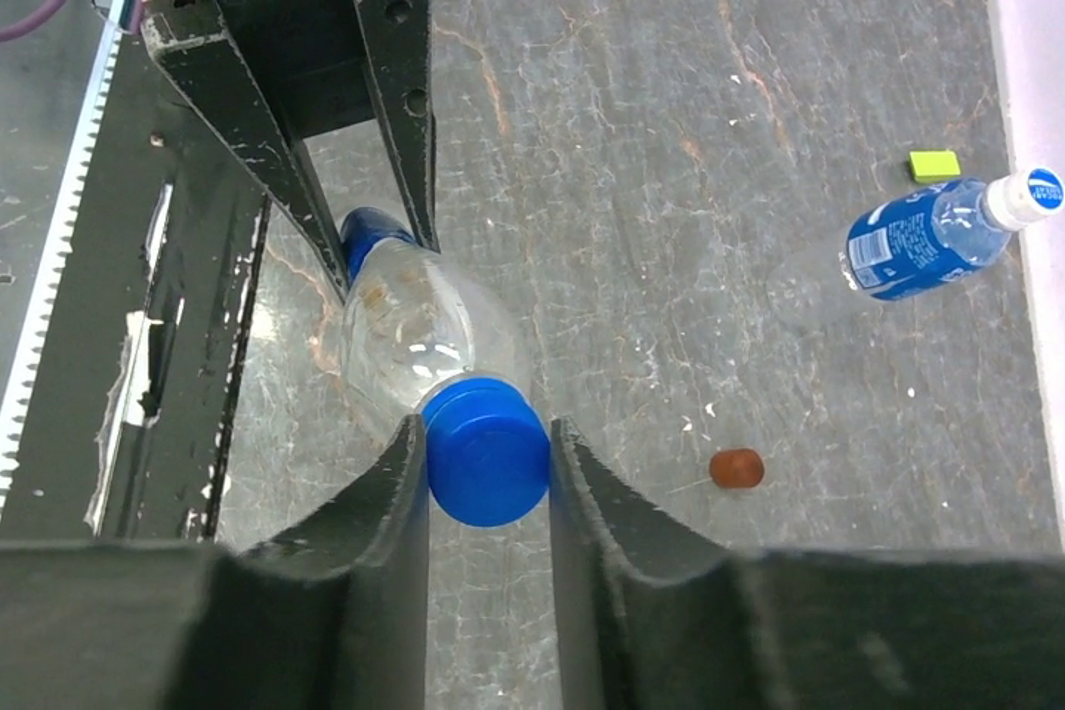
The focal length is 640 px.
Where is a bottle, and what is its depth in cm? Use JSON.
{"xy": [929, 237], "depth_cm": 38.9}
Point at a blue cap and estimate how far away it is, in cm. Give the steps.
Position in the image: (484, 428)
Opposite edges: (480, 378), (495, 525)
Span in pixels = √((495 − 480)² + (525 − 378)²) = 148 px
True span ≈ 3.4 cm
Distance from the camera = focal length × true span ÷ span in pixels = 640 × 3.4 ÷ 148 = 14.7 cm
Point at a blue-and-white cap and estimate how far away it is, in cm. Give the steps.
Position in the image: (1028, 193)
Opposite edges: (1015, 174), (1034, 222)
Span in pixels = √((1034 − 1015)² + (222 − 174)²) = 52 px
True span ≈ 2.9 cm
Distance from the camera = focal length × true span ÷ span in pixels = 640 × 2.9 ÷ 52 = 35.7 cm
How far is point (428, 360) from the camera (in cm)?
18.3
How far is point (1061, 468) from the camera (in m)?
0.583
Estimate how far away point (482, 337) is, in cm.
18.6
